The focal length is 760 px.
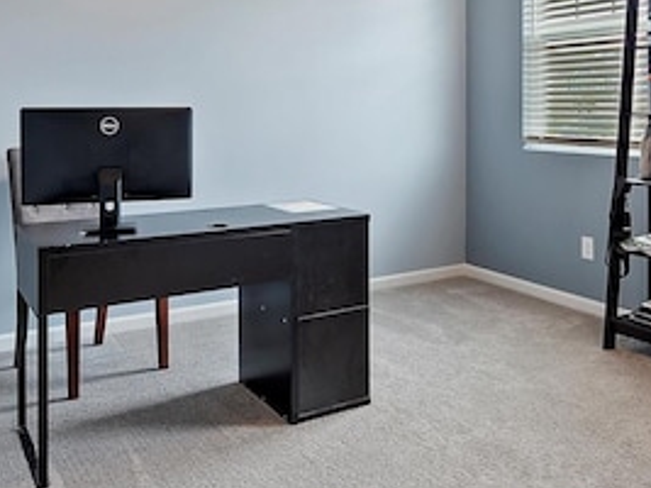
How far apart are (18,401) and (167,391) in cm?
55

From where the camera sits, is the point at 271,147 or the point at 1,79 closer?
the point at 1,79

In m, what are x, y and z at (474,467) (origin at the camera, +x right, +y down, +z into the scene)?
(0.48, 0.70, 2.55)

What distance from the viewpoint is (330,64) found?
4.38 metres

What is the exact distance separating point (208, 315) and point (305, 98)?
4.32 ft

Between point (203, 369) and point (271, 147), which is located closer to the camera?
point (203, 369)

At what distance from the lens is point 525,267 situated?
4.59 metres

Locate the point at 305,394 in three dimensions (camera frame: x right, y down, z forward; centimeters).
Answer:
(-6, 53, 290)

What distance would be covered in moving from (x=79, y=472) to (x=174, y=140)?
3.61ft

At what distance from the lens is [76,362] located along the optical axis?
3.14m

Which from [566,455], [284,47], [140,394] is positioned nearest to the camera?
[566,455]

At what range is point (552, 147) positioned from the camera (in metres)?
4.29

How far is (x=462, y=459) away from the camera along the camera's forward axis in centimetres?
260

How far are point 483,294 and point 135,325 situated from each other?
200cm

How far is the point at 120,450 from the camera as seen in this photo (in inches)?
107

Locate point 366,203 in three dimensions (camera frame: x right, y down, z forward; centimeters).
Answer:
(26, -26, 462)

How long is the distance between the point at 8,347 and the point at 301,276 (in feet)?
5.61

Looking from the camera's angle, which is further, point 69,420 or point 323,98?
point 323,98

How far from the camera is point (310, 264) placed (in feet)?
9.26

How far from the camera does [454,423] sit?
2.87 metres

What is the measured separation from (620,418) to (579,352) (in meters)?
0.73

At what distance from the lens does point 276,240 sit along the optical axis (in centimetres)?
274

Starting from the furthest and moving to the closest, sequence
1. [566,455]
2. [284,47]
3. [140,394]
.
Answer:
1. [284,47]
2. [140,394]
3. [566,455]
